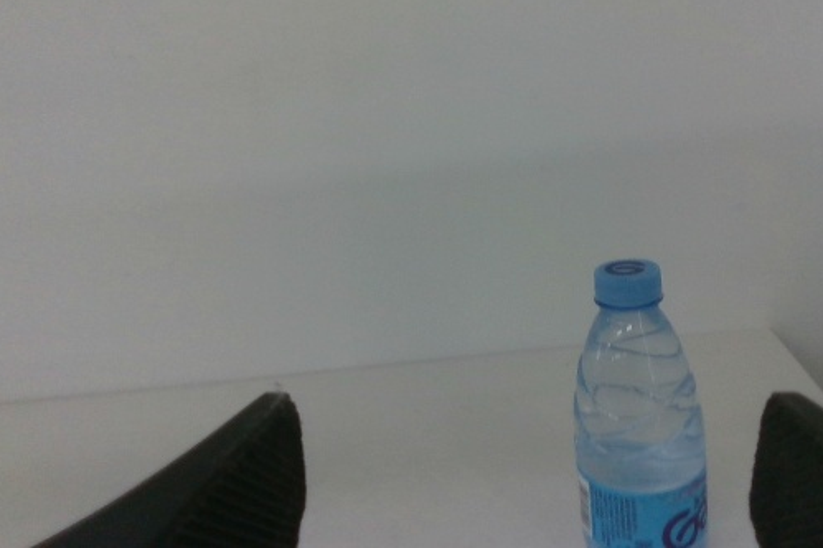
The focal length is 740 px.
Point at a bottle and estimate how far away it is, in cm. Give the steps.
Position in the image: (639, 410)
Opposite edges: (575, 406), (699, 402)
Size in the image = √((699 − 575)² + (406 − 402)²) = 124 px
Real size ≈ 6.1 cm
Depth = focal length × real size / size in the image = 740 × 6.1 / 124 = 36.4 cm
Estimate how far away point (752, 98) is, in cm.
59.4
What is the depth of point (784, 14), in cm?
57.3
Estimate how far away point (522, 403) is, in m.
0.587
